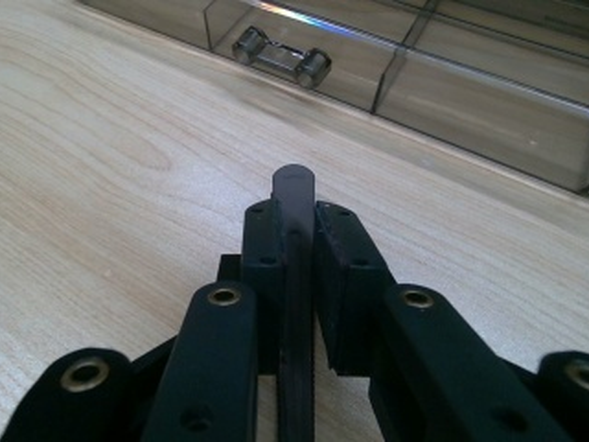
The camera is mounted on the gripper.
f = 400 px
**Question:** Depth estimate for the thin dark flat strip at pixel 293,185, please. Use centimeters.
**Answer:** 10.5 cm.

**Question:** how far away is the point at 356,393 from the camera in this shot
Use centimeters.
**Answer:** 10.1 cm.

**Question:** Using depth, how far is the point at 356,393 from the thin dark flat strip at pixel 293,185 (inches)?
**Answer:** 2.2 in.

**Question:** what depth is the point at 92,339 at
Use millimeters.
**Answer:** 104 mm.

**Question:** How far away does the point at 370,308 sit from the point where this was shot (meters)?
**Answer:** 0.075 m.

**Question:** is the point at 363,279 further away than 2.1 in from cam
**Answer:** Yes.

